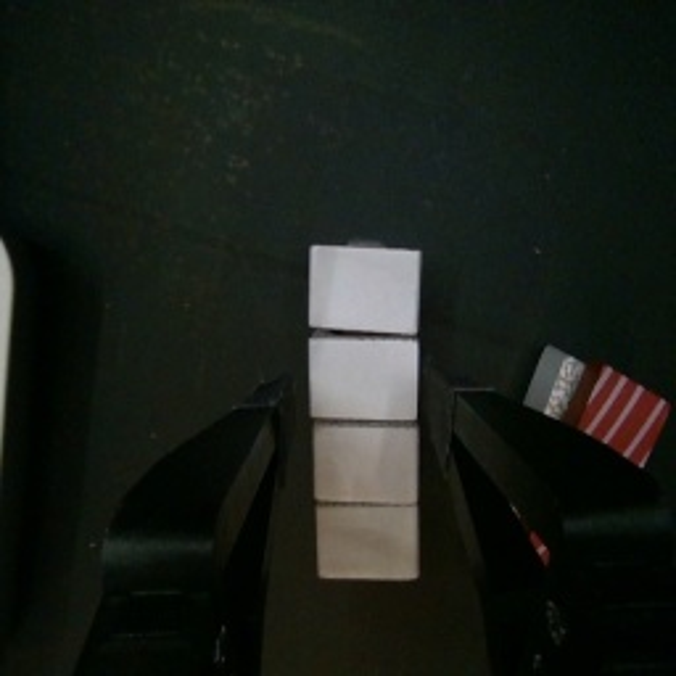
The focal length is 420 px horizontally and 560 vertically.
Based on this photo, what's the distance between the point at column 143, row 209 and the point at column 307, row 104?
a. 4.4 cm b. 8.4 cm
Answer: b
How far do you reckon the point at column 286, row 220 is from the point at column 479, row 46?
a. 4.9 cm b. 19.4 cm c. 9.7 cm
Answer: c
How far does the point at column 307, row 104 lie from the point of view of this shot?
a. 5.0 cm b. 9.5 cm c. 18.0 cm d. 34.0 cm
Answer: c
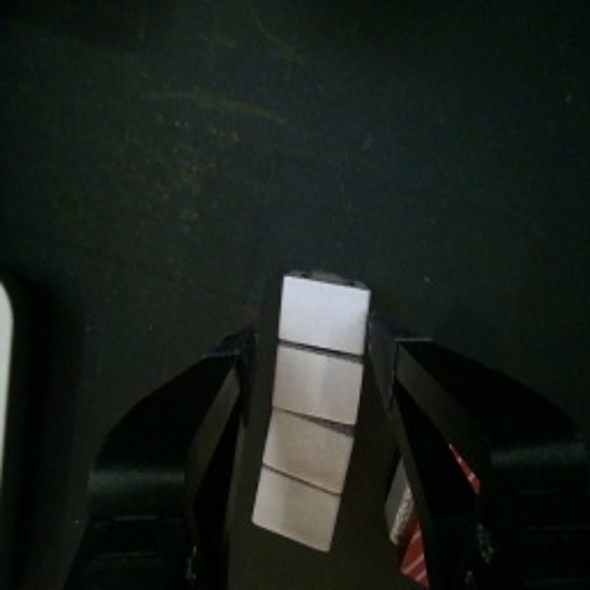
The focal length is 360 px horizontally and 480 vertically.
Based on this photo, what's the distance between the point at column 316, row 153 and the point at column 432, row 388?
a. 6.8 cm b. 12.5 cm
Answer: b
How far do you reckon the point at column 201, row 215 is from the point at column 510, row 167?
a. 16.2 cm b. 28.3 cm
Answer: a
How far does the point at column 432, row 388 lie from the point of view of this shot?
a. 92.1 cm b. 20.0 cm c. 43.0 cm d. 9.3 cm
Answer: d
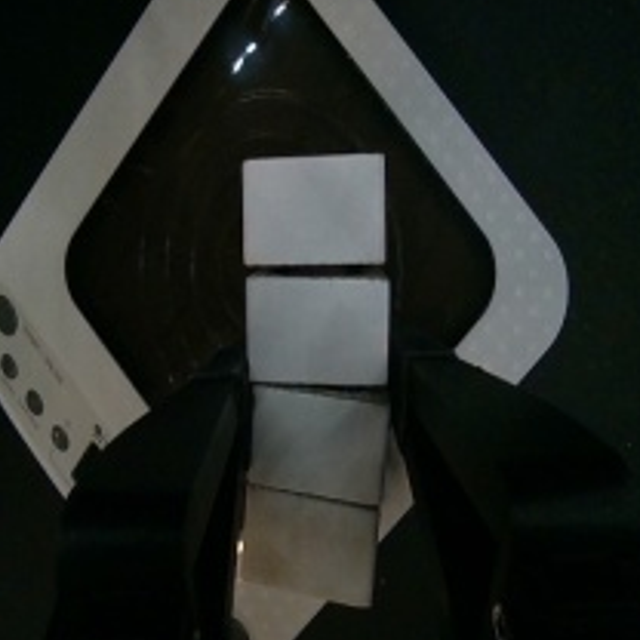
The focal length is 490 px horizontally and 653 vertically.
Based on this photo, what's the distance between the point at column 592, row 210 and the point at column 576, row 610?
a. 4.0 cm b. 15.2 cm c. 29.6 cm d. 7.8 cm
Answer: b
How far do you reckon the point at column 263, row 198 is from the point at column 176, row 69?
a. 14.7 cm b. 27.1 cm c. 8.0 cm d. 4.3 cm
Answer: c
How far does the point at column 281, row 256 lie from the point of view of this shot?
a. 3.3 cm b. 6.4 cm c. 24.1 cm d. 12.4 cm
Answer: d
